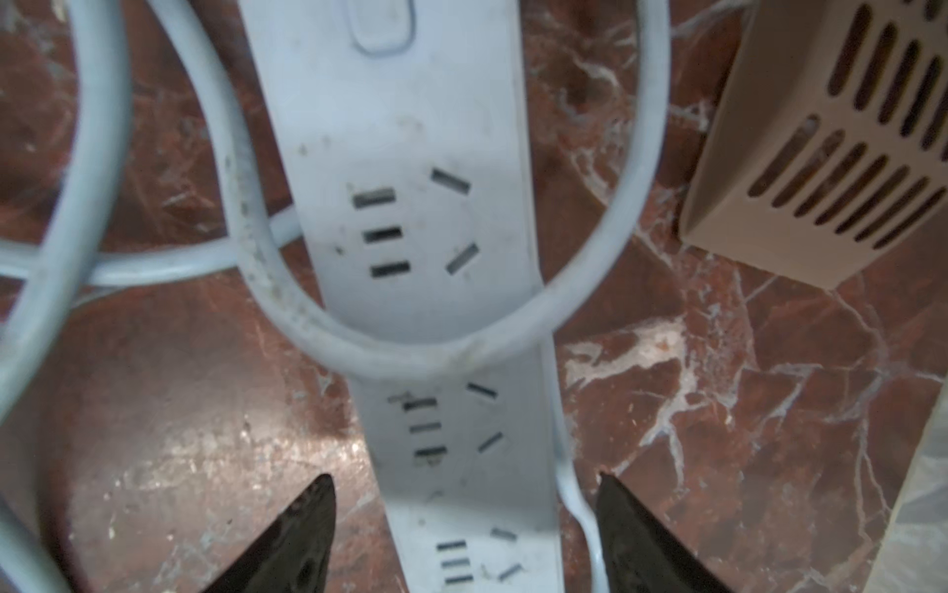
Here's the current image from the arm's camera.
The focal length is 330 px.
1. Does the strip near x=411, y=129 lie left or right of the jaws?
Hmm, left.
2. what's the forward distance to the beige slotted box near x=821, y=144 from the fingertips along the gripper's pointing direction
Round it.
About 0.04 metres.
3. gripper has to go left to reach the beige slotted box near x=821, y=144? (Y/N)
N
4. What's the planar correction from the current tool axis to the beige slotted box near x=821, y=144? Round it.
Go 0.10 metres right and 0.08 metres up.
